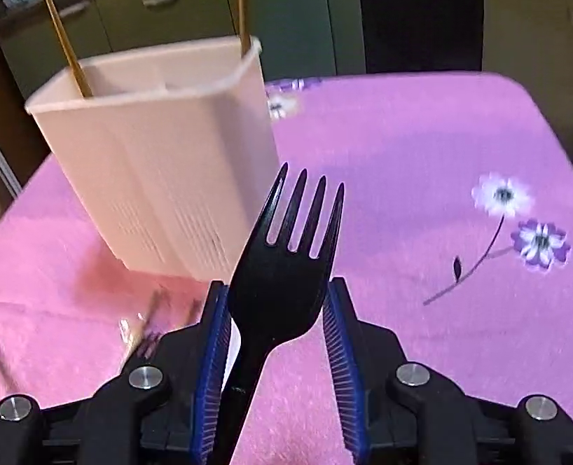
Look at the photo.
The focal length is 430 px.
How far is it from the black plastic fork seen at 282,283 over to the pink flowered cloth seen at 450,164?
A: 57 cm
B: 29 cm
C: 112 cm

B

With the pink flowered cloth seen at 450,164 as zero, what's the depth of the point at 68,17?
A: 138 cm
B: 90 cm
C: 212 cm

B

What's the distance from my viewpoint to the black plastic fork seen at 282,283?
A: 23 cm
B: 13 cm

B

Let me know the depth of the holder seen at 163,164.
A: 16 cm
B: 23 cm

B

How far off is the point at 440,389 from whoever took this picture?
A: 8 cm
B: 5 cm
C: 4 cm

A

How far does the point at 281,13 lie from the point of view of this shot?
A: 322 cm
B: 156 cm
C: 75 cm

B

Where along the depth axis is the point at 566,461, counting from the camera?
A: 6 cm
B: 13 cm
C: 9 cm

A

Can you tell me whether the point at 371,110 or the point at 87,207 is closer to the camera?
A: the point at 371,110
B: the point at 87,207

B

